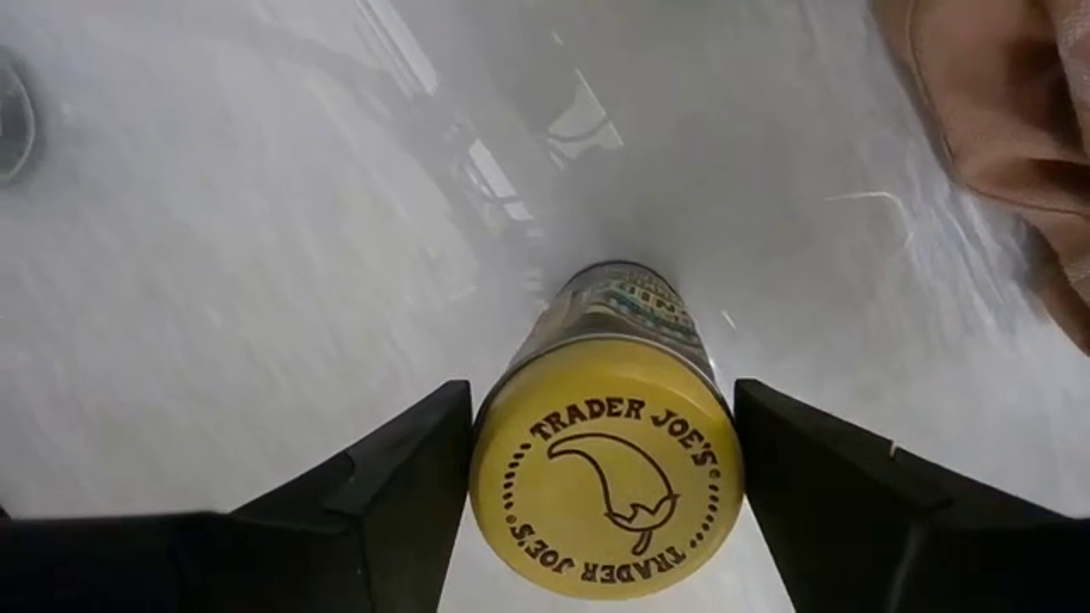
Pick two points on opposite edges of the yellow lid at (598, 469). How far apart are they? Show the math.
Physical span ≈ 4.6 cm
Endpoints: (472, 469), (740, 469)
Span in pixels = 740 - 472 = 268 px
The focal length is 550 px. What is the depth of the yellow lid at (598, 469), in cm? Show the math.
Distance from the camera = focal length × physical span / span in pixels = 550 × 4.6 / 268 = 9.4 cm
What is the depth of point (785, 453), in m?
0.08
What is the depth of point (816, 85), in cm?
18.4
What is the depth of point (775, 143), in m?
0.19
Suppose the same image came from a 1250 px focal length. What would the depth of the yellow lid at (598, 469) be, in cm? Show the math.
Distance from the camera = focal length × physical span / span in pixels = 1250 × 4.6 / 268 = 21.5 cm
